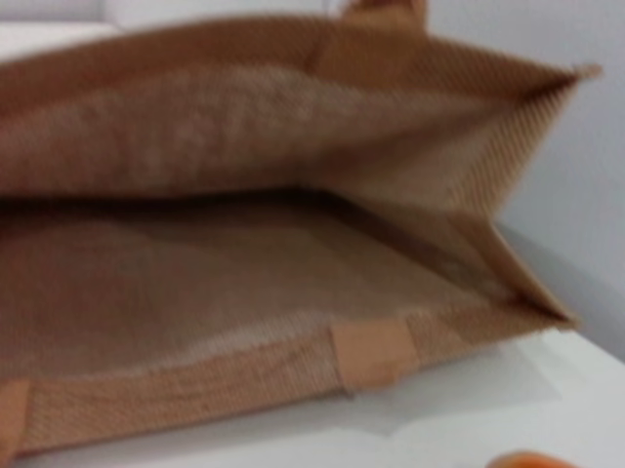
Question: How far back from the lens is the bag seen at <245, 283> (cm)? Round it.
Answer: 32

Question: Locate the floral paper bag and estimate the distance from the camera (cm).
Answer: Not in this picture

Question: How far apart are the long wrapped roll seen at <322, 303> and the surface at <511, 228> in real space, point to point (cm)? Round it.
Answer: Not in this picture

Question: Depth estimate for the surface at <57, 261>, please. (in cm) Round it.
Answer: 32

